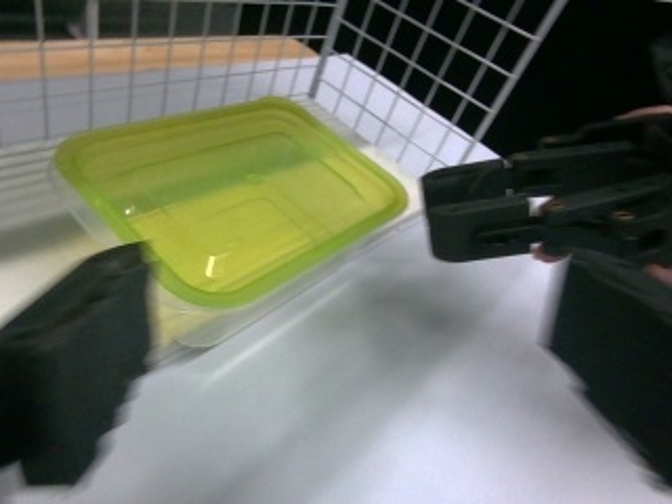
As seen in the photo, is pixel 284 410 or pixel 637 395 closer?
pixel 637 395

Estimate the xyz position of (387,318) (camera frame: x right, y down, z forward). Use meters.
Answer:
(0.030, 0.039, 0.272)

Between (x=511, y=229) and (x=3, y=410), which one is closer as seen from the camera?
(x=3, y=410)

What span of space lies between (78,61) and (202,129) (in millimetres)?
195

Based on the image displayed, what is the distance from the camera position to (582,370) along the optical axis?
0.080 m

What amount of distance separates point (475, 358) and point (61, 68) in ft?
1.159

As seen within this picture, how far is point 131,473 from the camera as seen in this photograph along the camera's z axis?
6.56 inches

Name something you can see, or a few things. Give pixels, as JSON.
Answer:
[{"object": "box", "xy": [232, 198]}]

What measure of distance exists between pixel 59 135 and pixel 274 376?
0.625 ft

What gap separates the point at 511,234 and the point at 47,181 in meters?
0.230

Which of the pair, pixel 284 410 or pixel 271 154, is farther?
pixel 271 154

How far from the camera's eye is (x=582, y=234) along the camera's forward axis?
0.561 feet

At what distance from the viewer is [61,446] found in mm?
61

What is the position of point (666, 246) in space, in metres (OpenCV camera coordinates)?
(0.112, -0.002, 0.161)

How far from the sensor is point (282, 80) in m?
0.408

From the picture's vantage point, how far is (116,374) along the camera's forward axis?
72mm

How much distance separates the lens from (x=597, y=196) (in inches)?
6.85

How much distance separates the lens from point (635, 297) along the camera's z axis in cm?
7.0
